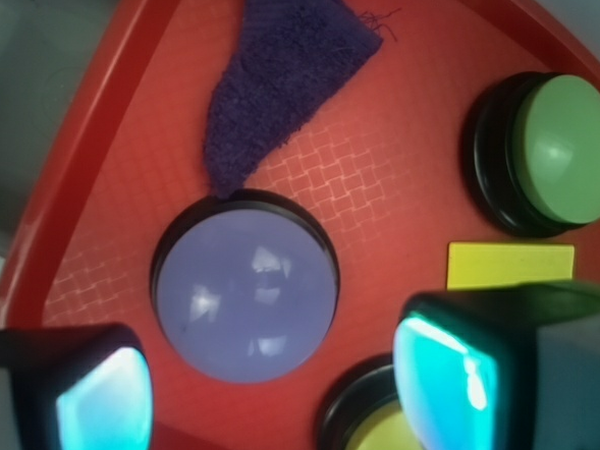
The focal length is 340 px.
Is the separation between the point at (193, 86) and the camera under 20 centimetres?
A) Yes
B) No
A
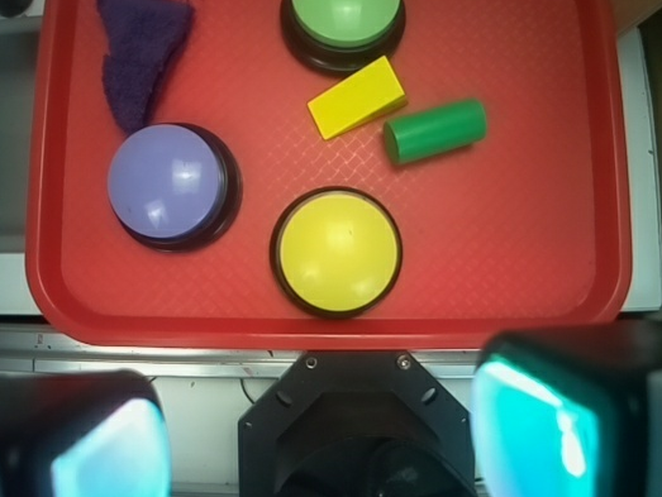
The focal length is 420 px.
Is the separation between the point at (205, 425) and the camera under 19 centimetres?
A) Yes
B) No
B
